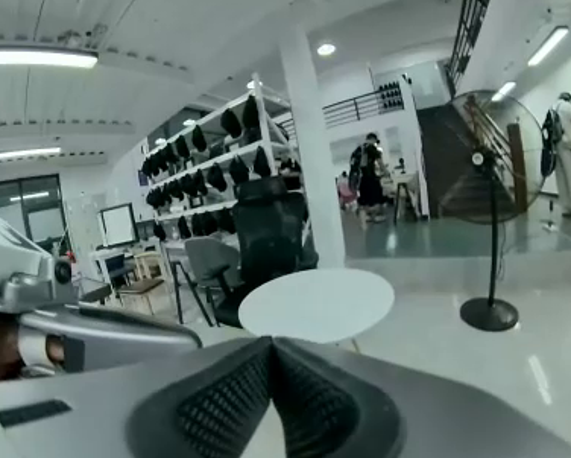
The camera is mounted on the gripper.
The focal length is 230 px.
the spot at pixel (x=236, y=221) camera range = 154.8 cm
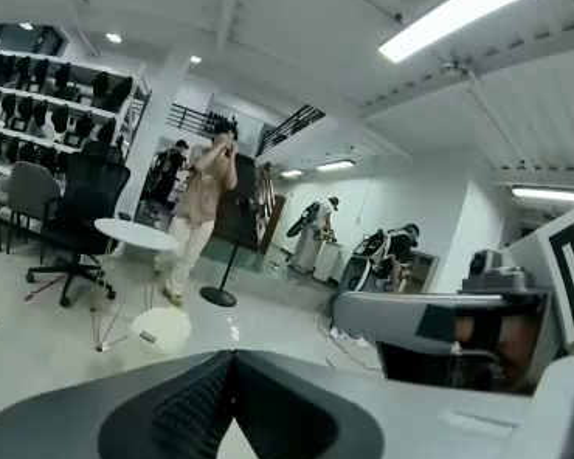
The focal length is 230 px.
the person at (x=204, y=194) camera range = 188.7 cm
